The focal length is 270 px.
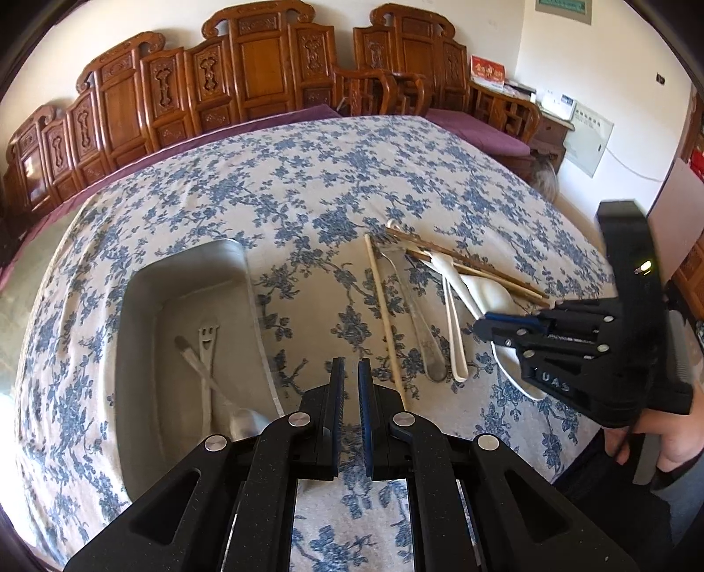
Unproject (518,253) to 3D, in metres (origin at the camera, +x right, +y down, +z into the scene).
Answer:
(0.215, -0.060, 0.298)

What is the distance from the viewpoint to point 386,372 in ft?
0.670

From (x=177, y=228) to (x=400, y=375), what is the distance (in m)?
0.339

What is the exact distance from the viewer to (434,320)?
23.5 centimetres

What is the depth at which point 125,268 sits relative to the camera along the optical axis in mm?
266

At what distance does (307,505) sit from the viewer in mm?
141

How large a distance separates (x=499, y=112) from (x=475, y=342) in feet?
4.744

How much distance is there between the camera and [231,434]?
165 millimetres

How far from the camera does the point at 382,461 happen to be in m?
0.066

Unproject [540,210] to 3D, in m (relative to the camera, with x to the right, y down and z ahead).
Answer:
(0.336, -0.159, 0.375)

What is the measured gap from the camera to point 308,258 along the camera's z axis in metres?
0.273

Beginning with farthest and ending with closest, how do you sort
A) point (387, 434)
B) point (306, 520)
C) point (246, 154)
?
1. point (246, 154)
2. point (306, 520)
3. point (387, 434)

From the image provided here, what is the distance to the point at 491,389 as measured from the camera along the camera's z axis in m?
0.195

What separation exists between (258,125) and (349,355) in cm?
108.1

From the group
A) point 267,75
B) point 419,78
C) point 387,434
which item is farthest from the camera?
point 267,75

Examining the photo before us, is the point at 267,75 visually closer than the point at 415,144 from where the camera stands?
No

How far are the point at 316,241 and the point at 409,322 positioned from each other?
0.137m

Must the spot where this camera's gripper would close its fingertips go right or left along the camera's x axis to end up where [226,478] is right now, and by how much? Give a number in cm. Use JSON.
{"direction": "left", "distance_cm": 3.4}

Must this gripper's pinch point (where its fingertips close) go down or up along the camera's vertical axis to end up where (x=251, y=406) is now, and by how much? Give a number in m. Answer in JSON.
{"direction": "down", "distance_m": 0.045}

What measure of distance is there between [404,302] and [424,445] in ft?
0.604

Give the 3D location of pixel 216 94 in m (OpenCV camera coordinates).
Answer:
(-0.601, -0.915, 0.834)

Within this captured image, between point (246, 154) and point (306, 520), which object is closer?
point (306, 520)

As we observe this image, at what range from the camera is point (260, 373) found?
0.199 metres

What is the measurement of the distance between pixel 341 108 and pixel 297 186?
895 mm

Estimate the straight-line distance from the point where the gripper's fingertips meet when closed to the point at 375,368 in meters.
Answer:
0.081

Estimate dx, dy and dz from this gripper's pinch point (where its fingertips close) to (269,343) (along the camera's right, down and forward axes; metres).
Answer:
(-0.067, 0.002, 0.085)
